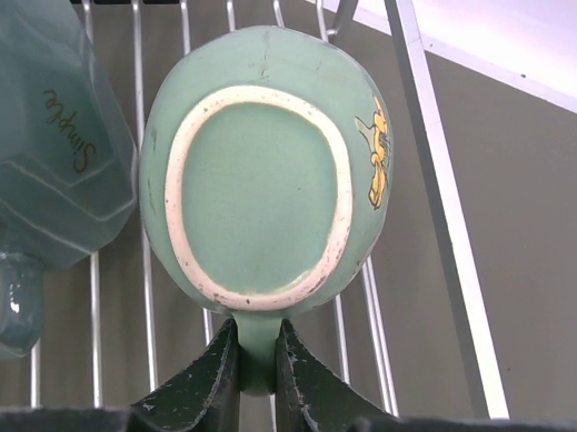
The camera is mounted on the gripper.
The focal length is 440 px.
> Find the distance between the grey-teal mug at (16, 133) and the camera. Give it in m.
I'd estimate 0.11 meters.
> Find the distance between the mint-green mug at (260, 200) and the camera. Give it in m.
I'd estimate 0.10 meters.
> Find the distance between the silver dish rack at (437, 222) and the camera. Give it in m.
I'd estimate 0.15 meters.
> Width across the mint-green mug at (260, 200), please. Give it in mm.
About 64 millimeters across.
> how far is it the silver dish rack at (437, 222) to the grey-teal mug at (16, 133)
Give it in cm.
roughly 13 centimeters
